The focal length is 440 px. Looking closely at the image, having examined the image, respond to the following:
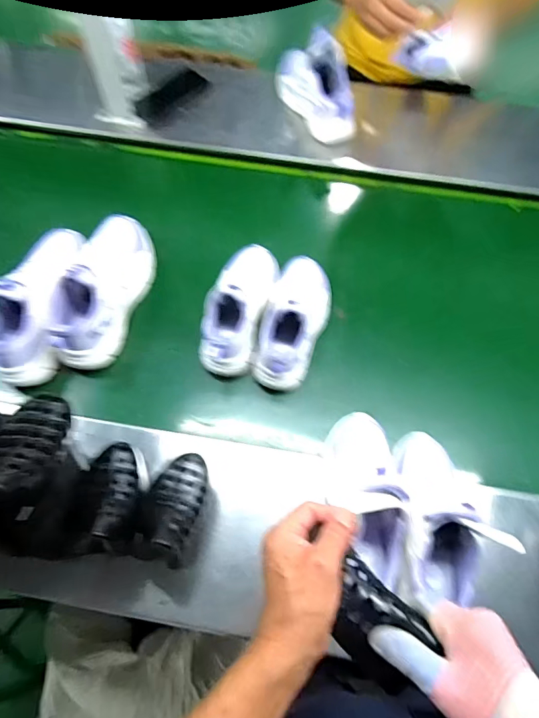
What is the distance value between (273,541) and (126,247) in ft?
1.819

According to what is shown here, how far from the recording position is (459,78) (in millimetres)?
798

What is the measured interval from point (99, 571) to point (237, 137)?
921 mm

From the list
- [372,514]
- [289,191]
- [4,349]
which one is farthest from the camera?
[289,191]

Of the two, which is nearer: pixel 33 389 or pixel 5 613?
pixel 33 389

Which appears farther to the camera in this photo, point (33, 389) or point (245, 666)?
point (33, 389)

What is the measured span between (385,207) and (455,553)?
0.600 m

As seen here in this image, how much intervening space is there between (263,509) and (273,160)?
673 mm

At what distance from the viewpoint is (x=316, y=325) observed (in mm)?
738

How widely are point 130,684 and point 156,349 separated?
0.758 m

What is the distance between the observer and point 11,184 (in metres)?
0.831

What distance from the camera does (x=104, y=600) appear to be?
58.7 centimetres

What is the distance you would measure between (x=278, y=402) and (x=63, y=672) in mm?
766

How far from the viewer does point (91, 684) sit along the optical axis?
94.5cm

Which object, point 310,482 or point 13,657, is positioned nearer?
point 310,482

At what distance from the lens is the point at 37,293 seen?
64.7cm

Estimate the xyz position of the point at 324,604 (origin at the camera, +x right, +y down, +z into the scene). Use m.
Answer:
(0.043, 0.191, 0.345)

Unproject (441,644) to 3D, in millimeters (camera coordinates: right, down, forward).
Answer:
(134, 223, 345)

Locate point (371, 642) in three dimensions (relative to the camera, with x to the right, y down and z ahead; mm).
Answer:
(82, 228, 355)

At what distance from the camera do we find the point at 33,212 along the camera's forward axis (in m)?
0.834

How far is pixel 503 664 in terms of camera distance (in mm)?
319

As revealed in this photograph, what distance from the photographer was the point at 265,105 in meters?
1.018

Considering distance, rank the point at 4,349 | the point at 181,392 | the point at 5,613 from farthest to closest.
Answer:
1. the point at 5,613
2. the point at 181,392
3. the point at 4,349
